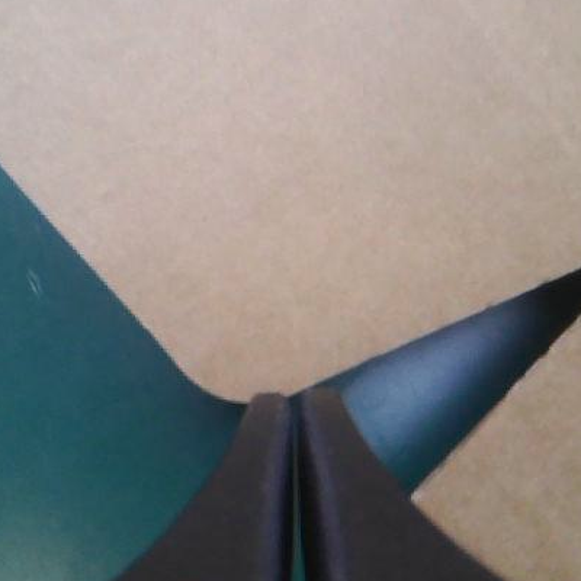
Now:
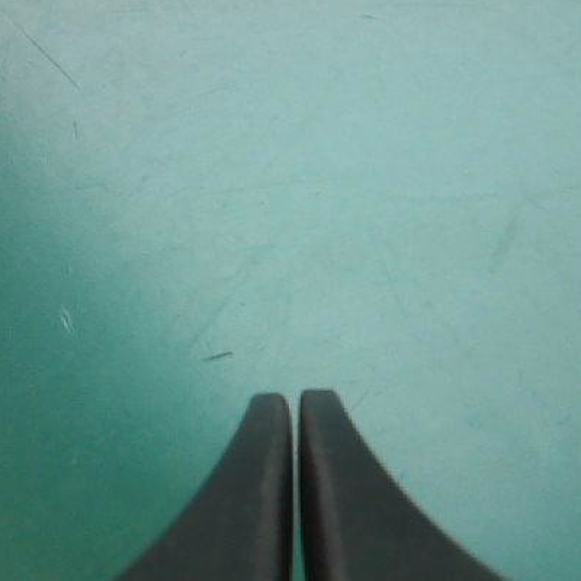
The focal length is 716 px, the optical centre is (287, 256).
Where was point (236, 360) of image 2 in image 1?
[223, 332]
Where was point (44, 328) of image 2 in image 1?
[11, 296]
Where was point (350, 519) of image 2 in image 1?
on the gripper
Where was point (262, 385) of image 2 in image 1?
[252, 359]
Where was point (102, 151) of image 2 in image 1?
[68, 92]
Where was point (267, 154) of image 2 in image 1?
[256, 99]
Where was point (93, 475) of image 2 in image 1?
[72, 455]
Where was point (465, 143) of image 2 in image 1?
[476, 88]
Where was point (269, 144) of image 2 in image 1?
[258, 87]
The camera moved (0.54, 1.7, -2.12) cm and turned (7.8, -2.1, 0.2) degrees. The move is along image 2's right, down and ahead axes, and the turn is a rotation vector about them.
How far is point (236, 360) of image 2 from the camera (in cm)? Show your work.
In image 1: (223, 332)
Lens distortion: small
With the camera's turn undone = (223, 332) rotated by (-7.8, 2.1, -0.2) degrees = (249, 433)
Parallax in y = 433 - 360 = 73 px
Pixels from centre = 433 - 256 = 177 px
Depth = (focal length * move down - pixels from centre * move ahead) / parallax = (716 * 1.7 - 177 * (-2.12)) / 73 = (1217.2 - (-375.24)) / 73 = 1592.44 / 73 = 21.8 cm
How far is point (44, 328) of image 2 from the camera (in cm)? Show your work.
In image 1: (11, 296)
Lens distortion: small
With the camera's turn undone = (11, 296) rotated by (-7.8, 2.1, -0.2) degrees = (37, 395)
Parallax in y = 395 - 328 = 67 px
Pixels from centre = 395 - 256 = 139 px
Depth = (focal length * move down - pixels from centre * move ahead) / parallax = (716 * 1.7 - 139 * (-2.12)) / 67 = (1217.2 - (-294.68)) / 67 = 1511.88 / 67 = 22.6 cm
